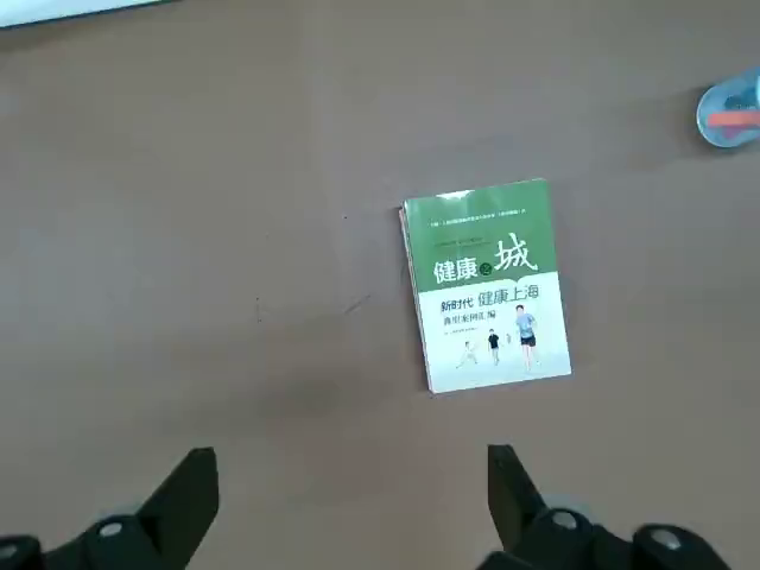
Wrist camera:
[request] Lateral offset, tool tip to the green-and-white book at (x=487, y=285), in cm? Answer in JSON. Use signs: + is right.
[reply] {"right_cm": 13.6}
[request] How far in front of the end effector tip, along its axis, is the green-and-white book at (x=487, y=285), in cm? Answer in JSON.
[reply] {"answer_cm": 40.7}
